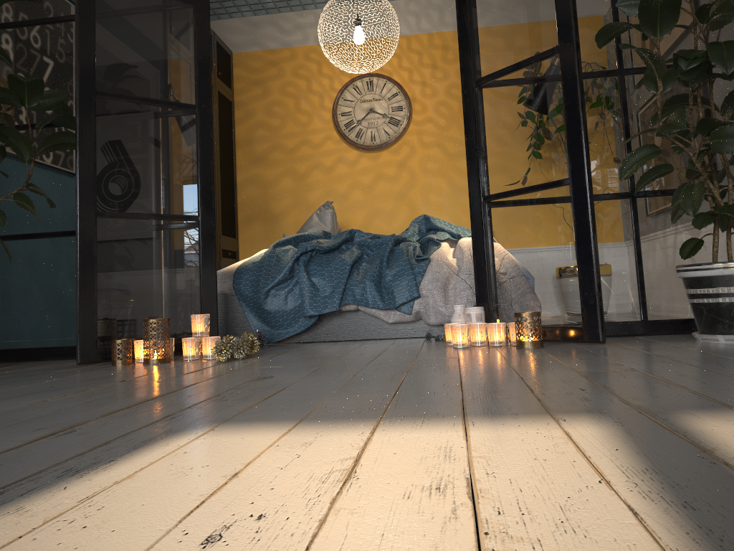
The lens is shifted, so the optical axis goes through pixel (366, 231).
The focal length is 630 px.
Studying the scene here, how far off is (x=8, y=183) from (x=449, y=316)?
94.8 inches

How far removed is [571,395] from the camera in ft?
4.45

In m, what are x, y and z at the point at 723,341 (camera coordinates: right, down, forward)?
(1.31, 0.40, 2.33)

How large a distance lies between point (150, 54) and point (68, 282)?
1.22 meters

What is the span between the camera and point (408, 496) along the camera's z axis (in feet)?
2.39

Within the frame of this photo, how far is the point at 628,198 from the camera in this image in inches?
114

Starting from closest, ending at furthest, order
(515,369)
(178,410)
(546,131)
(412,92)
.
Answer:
(178,410)
(515,369)
(546,131)
(412,92)

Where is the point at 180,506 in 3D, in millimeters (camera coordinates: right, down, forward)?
(-215, 316, 730)

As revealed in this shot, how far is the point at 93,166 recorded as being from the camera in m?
2.81

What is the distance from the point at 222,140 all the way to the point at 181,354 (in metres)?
3.02

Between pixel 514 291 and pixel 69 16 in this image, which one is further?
pixel 69 16

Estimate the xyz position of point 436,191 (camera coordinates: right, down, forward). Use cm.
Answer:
(63, -36, 569)

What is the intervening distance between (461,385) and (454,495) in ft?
2.87

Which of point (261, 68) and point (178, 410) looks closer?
point (178, 410)

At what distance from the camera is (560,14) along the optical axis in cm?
261

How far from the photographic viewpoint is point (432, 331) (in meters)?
3.45

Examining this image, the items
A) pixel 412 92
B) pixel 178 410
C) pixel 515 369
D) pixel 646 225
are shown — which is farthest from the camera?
pixel 412 92

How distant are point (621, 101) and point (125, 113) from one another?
2.30m

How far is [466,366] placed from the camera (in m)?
2.00

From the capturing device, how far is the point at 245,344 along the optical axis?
104 inches

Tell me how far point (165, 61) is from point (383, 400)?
2.30m

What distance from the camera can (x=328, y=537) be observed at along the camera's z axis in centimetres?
62

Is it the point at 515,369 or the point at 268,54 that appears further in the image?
the point at 268,54
